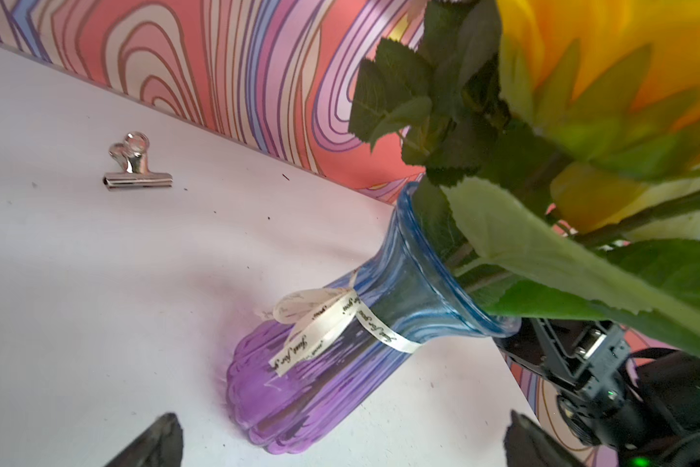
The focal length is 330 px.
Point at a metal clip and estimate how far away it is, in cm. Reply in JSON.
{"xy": [128, 152], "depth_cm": 33.6}
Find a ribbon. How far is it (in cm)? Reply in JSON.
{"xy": [323, 311], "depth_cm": 18.8}
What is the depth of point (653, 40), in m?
0.07
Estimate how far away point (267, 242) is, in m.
0.43
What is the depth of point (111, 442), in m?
0.22
